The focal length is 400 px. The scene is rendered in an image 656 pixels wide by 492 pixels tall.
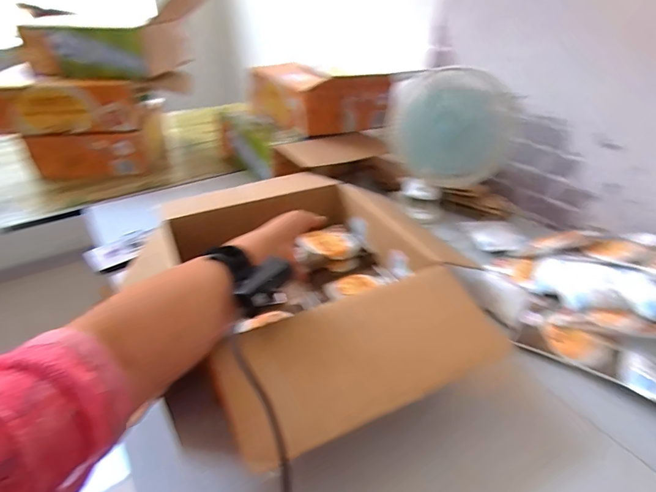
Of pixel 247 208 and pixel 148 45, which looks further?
pixel 148 45

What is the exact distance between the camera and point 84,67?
0.933m

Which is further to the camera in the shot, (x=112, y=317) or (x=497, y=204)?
(x=497, y=204)

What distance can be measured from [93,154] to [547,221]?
3.596ft

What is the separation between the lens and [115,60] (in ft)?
3.332

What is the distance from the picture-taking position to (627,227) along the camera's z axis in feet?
2.348

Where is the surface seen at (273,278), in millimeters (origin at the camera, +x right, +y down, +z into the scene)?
(-56, 34, 409)

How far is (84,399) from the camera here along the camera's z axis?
275mm

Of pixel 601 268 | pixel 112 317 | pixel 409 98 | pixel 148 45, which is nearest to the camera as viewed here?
pixel 112 317

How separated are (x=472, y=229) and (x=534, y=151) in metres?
0.207

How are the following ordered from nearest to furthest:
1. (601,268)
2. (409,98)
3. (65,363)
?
(65,363)
(601,268)
(409,98)

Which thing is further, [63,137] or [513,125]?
[63,137]

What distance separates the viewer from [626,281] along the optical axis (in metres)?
0.538

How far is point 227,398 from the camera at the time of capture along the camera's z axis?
1.221 ft

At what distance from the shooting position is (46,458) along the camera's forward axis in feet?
0.801

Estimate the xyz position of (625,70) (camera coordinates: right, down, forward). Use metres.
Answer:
(0.494, -0.292, 0.657)

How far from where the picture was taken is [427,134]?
80.2 centimetres

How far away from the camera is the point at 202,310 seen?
1.266ft

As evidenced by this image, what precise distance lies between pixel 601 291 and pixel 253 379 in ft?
1.599

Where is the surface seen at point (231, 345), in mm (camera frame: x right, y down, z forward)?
(-95, 98, 388)

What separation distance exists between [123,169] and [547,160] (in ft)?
3.333

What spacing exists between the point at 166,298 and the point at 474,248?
57.3 centimetres

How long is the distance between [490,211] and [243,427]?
701 mm
